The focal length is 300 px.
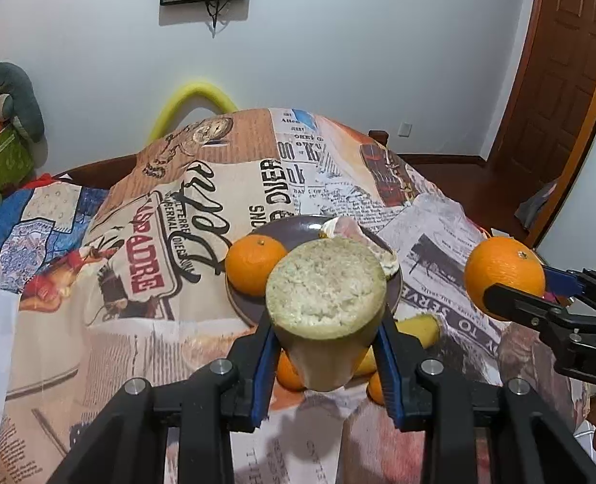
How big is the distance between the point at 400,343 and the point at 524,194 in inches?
89.26

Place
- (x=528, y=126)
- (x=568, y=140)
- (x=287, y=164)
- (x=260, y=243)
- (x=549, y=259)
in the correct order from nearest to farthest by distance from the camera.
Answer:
(x=260, y=243) → (x=287, y=164) → (x=549, y=259) → (x=568, y=140) → (x=528, y=126)

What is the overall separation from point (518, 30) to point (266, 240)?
7.839 ft

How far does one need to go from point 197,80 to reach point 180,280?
1.244 meters

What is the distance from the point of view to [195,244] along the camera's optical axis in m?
0.366

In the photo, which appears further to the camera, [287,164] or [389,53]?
[389,53]

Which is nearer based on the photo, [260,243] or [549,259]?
[260,243]

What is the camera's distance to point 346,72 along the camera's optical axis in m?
1.360

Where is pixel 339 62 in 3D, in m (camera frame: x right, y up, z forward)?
(0.195, 0.928, 1.313)

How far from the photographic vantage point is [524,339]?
0.903 feet

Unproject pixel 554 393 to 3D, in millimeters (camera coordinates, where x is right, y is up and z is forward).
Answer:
(276, -172, 199)

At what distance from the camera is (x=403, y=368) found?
0.247 ft

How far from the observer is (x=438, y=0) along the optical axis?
3.647 feet

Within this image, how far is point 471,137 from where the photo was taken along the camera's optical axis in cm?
189.3

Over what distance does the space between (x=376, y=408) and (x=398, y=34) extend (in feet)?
5.591

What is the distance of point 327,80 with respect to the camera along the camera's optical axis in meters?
1.374

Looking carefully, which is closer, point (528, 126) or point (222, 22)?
point (222, 22)

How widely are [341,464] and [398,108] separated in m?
1.815

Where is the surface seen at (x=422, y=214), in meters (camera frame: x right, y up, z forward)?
(0.203, 0.045, 0.451)

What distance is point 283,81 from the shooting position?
1318 millimetres

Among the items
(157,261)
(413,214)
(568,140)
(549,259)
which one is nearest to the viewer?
(157,261)

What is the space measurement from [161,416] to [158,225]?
345 mm

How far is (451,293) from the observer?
31.7 cm
